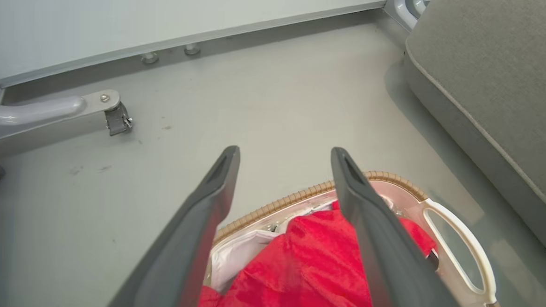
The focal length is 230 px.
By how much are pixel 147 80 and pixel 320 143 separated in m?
0.424

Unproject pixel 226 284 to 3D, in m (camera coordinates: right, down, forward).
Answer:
(-0.052, 0.148, 0.262)

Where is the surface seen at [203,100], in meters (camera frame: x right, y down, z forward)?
(-0.155, -0.120, 0.506)

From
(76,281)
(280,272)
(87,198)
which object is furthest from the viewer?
(87,198)

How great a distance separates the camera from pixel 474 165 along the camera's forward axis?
45.6 cm

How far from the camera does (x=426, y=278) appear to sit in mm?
54

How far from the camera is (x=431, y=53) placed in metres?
0.392

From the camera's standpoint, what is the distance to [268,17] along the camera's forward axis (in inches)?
20.40

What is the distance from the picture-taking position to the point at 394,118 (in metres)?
0.507

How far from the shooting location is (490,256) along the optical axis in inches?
14.89

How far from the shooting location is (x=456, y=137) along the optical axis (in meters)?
0.424

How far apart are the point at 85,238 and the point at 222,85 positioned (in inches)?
15.15

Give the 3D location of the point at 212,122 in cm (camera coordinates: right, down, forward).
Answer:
(-12.7, -6.7, 48.0)

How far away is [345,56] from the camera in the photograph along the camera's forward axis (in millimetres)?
595

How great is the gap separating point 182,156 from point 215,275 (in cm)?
25.7

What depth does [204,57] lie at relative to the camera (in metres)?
0.568

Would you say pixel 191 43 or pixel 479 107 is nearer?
pixel 479 107

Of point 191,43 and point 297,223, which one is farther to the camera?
point 191,43

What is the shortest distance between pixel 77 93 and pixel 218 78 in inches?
12.37

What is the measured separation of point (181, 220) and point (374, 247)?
58mm

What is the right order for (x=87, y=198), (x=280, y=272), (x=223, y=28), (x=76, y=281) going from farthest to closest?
(x=223, y=28), (x=87, y=198), (x=76, y=281), (x=280, y=272)

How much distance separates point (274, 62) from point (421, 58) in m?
0.326

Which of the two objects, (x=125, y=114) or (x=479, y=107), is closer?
(x=479, y=107)
